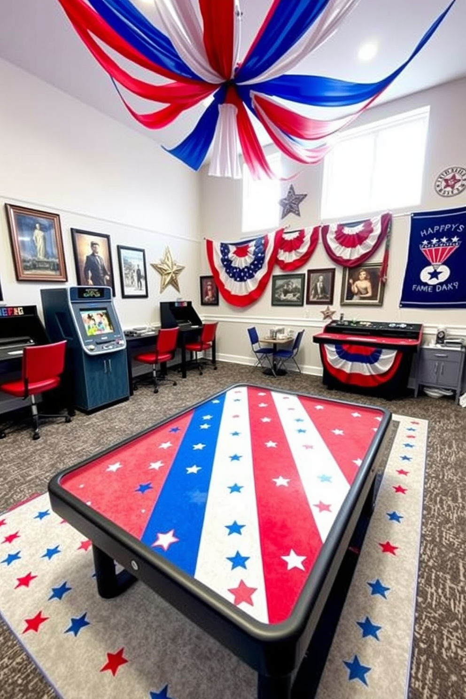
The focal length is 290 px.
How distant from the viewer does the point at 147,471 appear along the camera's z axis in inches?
55.4

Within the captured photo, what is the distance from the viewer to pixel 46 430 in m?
3.19

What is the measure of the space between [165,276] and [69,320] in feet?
7.82

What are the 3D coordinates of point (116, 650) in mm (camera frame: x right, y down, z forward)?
(-486, 1260, 1205)

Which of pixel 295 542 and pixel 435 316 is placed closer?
pixel 295 542

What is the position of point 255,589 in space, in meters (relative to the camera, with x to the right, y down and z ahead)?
(0.07, 0.70, 0.84)

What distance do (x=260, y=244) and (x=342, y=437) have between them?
4382mm

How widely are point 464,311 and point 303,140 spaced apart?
119 inches

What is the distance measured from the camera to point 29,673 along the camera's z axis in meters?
1.14

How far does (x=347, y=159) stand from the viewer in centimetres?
457

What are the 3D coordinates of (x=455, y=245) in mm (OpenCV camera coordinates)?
(2930, -1364, 3797)

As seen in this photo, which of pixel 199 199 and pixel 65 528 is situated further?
pixel 199 199

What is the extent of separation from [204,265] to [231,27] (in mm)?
4691

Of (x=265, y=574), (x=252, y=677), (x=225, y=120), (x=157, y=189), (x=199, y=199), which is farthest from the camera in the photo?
(x=199, y=199)

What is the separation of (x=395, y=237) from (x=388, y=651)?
4.50 metres

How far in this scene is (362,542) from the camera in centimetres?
170

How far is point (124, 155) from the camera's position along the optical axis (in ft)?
14.8

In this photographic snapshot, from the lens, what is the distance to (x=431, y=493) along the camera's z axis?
2141mm

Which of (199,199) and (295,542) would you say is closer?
(295,542)

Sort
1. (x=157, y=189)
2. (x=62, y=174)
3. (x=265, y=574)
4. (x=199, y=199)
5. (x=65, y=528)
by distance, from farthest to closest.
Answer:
1. (x=199, y=199)
2. (x=157, y=189)
3. (x=62, y=174)
4. (x=65, y=528)
5. (x=265, y=574)

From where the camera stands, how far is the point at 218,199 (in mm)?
5844

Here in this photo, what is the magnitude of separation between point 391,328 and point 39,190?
16.5 ft

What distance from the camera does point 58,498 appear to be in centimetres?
120
